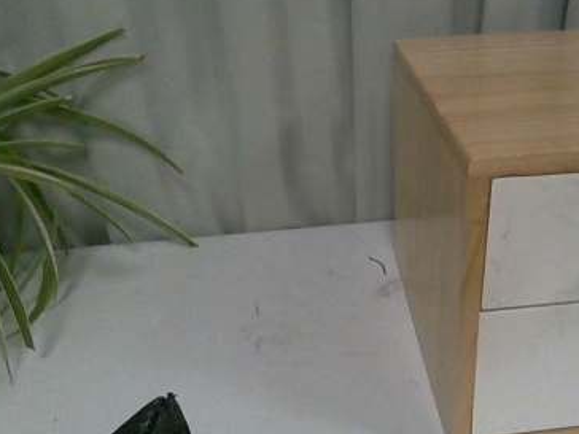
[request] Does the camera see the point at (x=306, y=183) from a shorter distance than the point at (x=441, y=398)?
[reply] No.
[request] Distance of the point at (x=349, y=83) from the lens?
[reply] 23.0 inches.
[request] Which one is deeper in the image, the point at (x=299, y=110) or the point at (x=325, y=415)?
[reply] The point at (x=299, y=110).
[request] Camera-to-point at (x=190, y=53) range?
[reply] 22.5 inches.
